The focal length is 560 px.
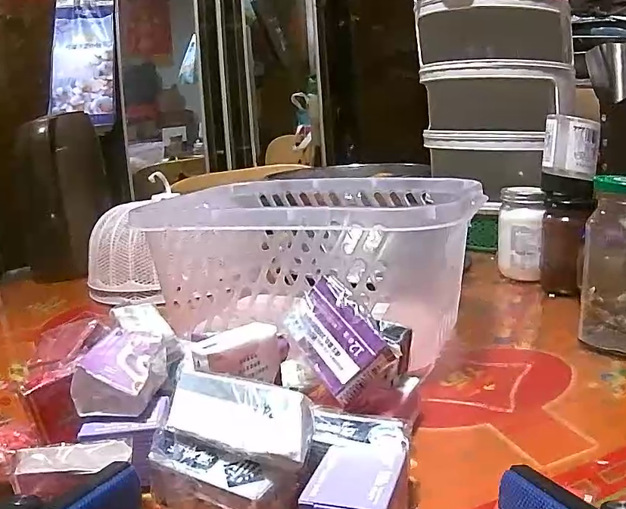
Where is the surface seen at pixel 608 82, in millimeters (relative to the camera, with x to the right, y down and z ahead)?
(328, -205, 553)

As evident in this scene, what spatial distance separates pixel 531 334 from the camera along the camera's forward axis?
1.574ft

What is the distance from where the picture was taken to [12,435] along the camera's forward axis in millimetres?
294

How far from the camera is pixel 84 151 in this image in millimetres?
819

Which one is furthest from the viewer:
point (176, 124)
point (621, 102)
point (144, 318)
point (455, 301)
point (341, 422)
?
point (176, 124)

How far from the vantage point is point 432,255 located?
1.280 feet

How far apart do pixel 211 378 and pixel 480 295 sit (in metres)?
0.400

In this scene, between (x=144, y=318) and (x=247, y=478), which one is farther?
(x=144, y=318)

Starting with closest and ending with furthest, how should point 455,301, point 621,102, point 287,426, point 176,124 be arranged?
point 287,426
point 455,301
point 621,102
point 176,124

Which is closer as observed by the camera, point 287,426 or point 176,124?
point 287,426

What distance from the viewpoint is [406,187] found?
21.35 inches

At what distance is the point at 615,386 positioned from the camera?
0.368 meters

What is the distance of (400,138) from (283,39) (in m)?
0.437

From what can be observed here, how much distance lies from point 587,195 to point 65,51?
1119 millimetres

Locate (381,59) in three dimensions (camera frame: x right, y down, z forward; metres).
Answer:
(0.188, -0.557, 1.524)

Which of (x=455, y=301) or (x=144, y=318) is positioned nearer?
(x=144, y=318)

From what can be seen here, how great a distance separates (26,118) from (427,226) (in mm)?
1173

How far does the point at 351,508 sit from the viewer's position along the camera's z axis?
0.211 meters

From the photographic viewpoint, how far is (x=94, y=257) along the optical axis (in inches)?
26.43

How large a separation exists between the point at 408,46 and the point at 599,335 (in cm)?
131.1

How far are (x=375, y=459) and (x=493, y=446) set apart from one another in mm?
111

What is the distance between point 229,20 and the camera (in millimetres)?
1360

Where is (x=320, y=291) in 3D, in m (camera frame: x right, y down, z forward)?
(0.004, 0.022, 0.326)
